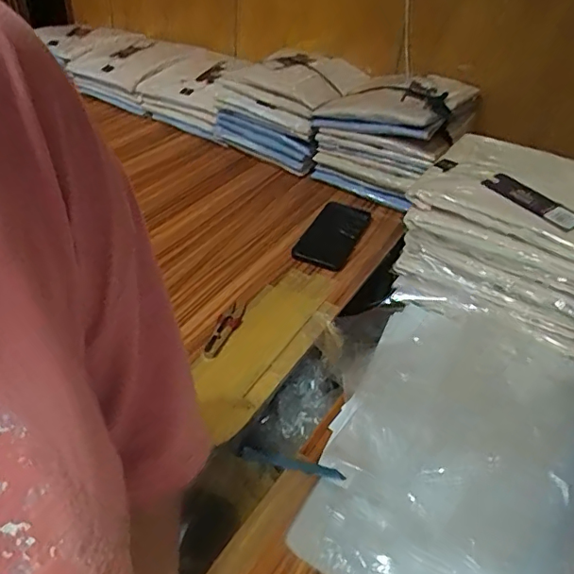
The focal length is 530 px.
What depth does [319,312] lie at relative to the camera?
711mm

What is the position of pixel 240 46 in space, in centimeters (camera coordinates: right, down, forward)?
(-11.0, -56.5, 123.8)

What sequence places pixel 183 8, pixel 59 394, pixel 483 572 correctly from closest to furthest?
pixel 59 394, pixel 483 572, pixel 183 8

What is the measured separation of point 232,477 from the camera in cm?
54.3

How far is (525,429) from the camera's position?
0.501 meters

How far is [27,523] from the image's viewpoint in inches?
7.46

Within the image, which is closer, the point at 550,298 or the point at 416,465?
the point at 416,465

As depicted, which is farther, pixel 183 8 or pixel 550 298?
pixel 183 8

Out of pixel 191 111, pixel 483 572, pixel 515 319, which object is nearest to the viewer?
pixel 483 572

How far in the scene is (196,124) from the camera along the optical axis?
43.70 inches

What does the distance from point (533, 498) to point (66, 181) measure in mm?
452

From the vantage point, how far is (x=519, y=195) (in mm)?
633

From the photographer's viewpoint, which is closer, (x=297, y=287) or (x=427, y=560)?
(x=427, y=560)

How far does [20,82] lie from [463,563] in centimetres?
44.1

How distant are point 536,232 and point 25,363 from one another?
1.828ft

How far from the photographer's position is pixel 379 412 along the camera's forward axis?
1.761ft

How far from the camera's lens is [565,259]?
23.25 inches

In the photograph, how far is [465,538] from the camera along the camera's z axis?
1.382ft

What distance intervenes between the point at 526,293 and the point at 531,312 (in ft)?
0.092

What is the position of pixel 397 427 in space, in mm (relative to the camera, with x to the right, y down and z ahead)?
(108, 137, 515)

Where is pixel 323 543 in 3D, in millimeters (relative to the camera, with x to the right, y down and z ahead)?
(31, 220, 453)

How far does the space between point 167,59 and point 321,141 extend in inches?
19.56

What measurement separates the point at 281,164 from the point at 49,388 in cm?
86.6
